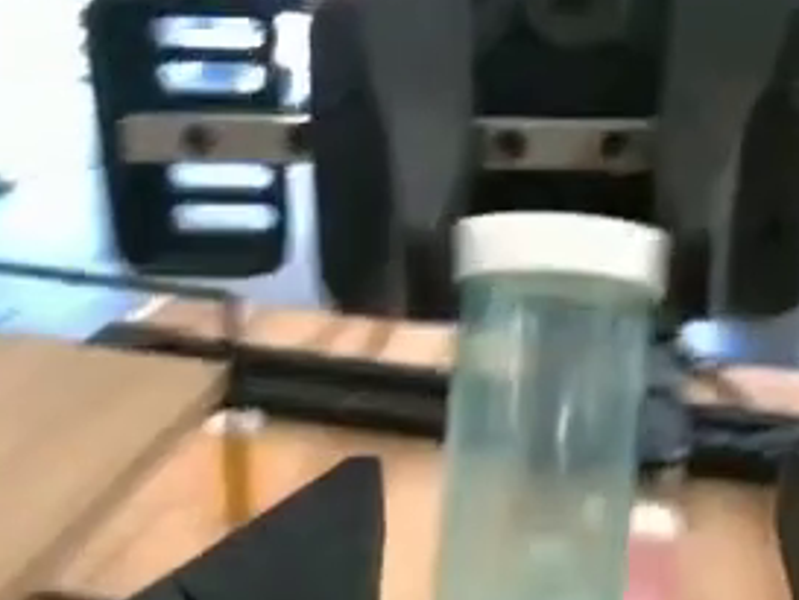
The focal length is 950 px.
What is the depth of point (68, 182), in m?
3.860
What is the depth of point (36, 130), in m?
4.162
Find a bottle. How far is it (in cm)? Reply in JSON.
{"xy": [537, 525], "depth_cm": 10.7}
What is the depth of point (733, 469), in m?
0.640
